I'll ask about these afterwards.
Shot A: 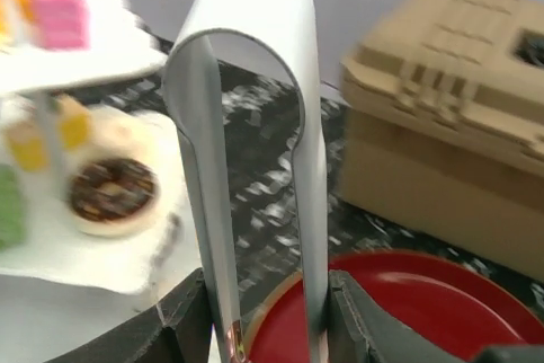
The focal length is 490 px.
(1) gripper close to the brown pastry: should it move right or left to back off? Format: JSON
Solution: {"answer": "right"}
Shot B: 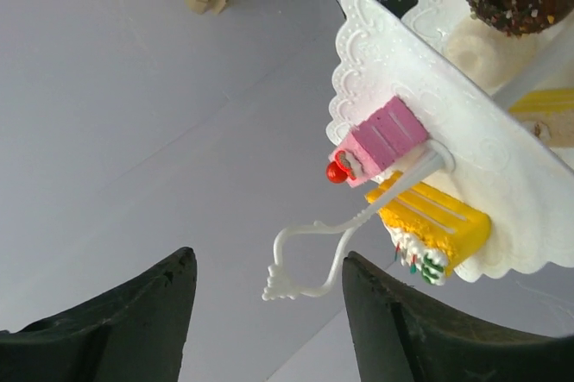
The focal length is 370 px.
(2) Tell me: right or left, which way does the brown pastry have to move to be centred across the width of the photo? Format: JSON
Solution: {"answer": "left"}
